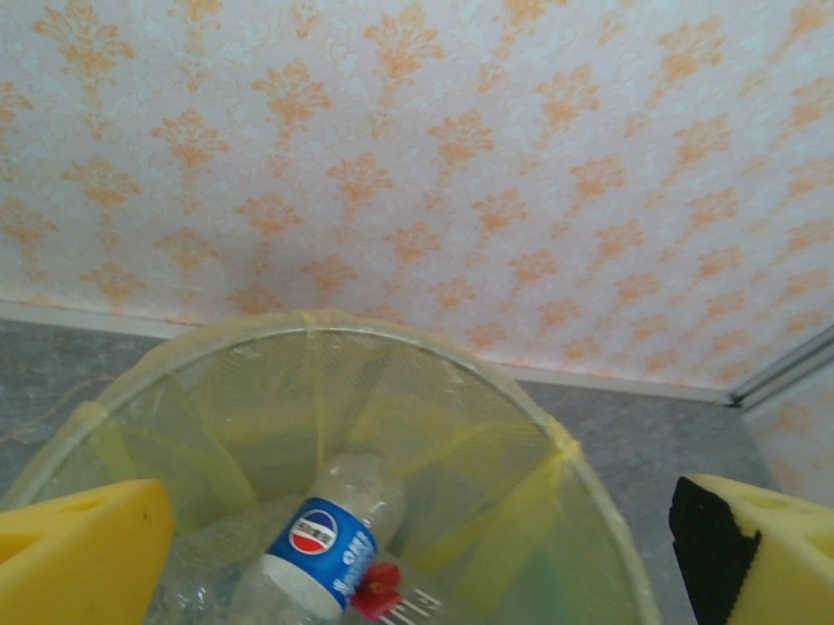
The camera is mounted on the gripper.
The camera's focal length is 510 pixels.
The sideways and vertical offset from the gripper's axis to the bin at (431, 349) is 0.3 inches to the right and 2.7 inches down.
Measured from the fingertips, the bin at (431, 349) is 7.4 inches away.
